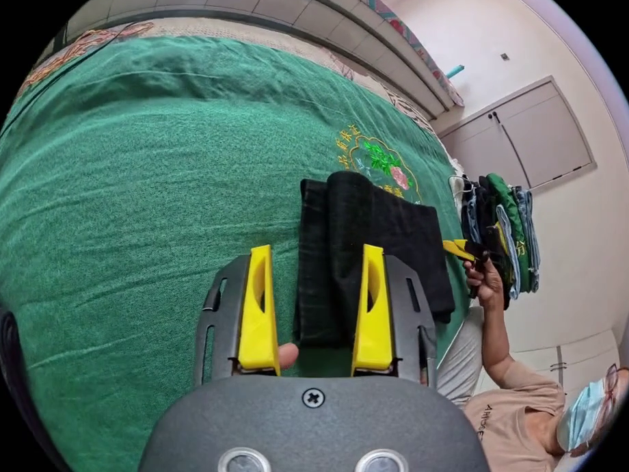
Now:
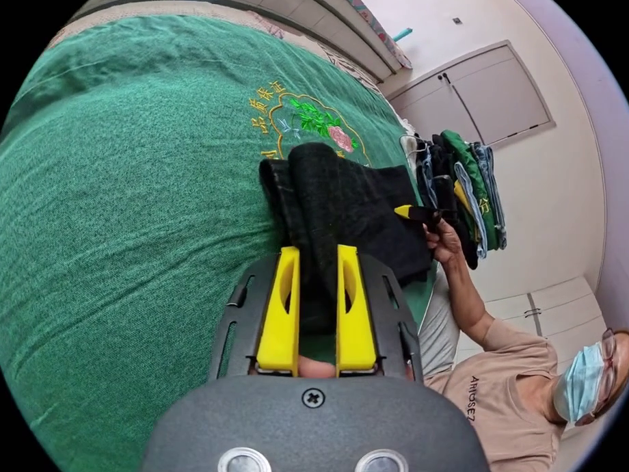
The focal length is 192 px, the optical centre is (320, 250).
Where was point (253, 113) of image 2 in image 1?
[339, 151]
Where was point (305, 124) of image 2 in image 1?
[374, 163]
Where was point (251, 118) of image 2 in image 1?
[338, 155]
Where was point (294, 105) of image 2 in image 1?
[366, 147]
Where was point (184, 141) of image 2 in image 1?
[296, 166]
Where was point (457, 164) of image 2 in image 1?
[498, 206]
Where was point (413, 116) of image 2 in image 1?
[464, 156]
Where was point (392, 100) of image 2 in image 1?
[443, 138]
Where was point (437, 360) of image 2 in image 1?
[458, 391]
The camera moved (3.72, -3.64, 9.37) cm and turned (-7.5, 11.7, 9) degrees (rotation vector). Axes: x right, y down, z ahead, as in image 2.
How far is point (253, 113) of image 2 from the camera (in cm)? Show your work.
Match in image 1: (339, 151)
Lens distortion: too large to triangulate
Depth by eye ≈ 25.6 cm
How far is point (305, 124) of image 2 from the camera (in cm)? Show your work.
Match in image 1: (374, 163)
Lens distortion: too large to triangulate
Depth by eye ≈ 34.0 cm
